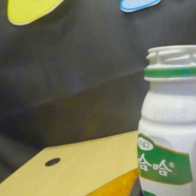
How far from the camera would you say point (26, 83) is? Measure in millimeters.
approximately 611 mm
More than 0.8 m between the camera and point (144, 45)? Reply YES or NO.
NO
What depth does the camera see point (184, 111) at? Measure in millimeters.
approximately 83 mm
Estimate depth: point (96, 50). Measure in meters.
approximately 0.509 m
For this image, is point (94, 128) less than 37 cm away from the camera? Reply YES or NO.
NO
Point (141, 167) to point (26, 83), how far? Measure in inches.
approximately 23.0 in
